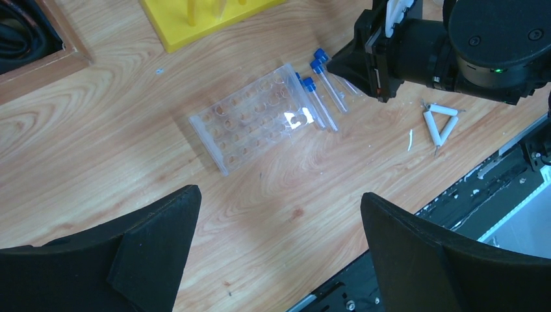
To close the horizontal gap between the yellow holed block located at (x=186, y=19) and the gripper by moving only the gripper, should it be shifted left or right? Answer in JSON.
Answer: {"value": "left"}
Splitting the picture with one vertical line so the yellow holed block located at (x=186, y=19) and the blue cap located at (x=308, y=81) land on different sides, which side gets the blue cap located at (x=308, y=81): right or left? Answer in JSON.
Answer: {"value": "right"}
